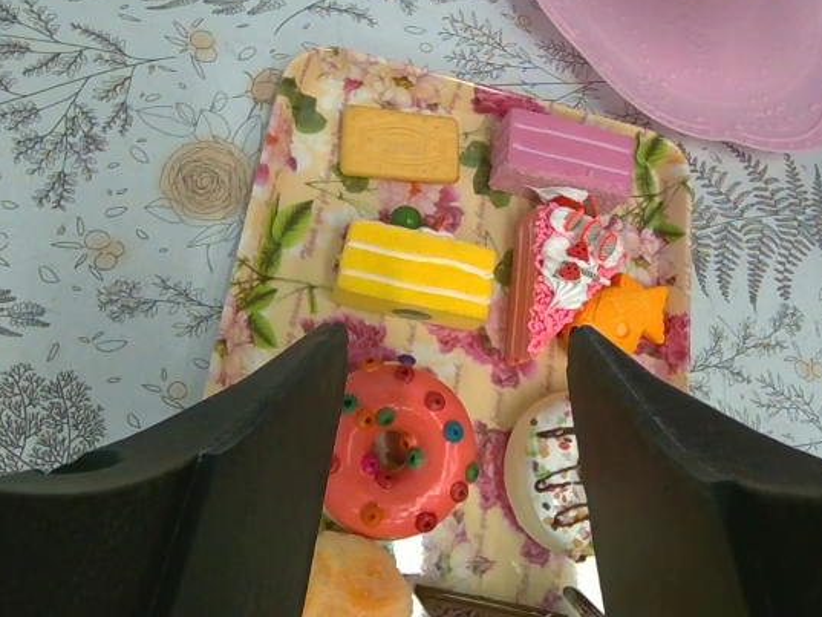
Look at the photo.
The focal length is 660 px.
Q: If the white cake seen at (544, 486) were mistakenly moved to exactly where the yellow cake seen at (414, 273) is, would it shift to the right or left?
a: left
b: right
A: a
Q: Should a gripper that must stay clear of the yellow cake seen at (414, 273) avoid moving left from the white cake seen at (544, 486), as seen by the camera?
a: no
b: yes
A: b
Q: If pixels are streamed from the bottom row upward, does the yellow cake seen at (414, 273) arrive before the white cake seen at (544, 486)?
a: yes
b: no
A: b
